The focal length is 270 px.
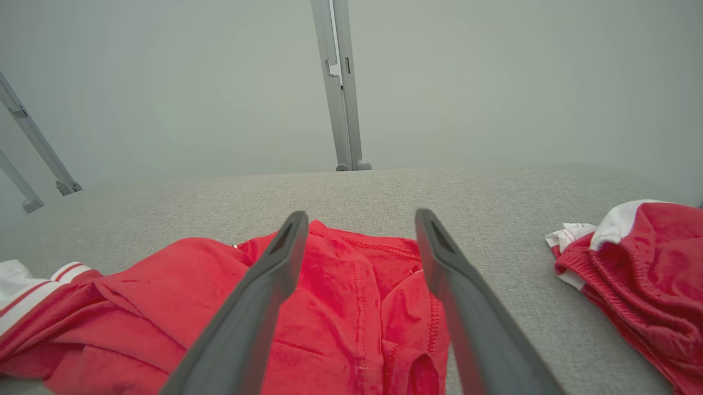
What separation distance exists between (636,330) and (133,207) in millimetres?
589

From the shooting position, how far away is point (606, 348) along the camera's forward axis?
0.175 meters

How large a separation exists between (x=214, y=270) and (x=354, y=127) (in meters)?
0.559

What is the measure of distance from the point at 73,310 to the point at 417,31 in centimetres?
67.9

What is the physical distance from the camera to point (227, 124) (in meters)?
0.743

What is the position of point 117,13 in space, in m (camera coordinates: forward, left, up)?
(0.622, 0.567, 0.453)

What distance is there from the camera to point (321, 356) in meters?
0.171

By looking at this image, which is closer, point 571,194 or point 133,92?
point 571,194

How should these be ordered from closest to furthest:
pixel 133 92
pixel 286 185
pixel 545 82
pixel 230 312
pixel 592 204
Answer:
pixel 230 312 → pixel 592 204 → pixel 286 185 → pixel 545 82 → pixel 133 92

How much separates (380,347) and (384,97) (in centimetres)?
59.6

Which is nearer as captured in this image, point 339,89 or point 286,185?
point 286,185

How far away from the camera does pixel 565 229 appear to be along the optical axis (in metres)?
0.250

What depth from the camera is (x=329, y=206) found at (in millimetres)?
350

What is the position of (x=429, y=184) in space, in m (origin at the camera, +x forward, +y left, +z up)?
(0.377, -0.109, 0.020)

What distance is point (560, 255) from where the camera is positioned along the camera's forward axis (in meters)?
0.220

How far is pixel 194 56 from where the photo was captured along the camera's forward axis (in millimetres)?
656

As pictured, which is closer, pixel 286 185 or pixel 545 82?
pixel 286 185

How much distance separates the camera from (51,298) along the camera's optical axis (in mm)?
204

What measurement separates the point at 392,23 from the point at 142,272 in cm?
61.8

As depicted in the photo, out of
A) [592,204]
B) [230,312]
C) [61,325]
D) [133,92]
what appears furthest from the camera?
[133,92]

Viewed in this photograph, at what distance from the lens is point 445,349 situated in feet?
0.577

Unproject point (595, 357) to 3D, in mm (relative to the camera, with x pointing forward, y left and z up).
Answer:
(172, -162, -105)

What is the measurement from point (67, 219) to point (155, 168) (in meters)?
0.496
